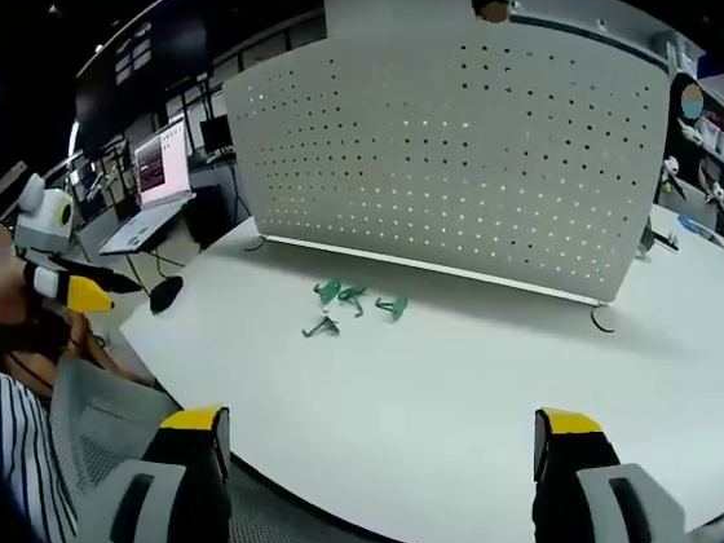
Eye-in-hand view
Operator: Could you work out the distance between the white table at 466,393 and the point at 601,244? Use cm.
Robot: ~27.4 centimeters
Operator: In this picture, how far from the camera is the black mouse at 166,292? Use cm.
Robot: ~45.7 centimeters
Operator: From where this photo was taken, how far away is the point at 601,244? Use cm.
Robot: ~26.5 centimeters
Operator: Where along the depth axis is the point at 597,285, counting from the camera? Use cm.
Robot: ~29.5 centimeters
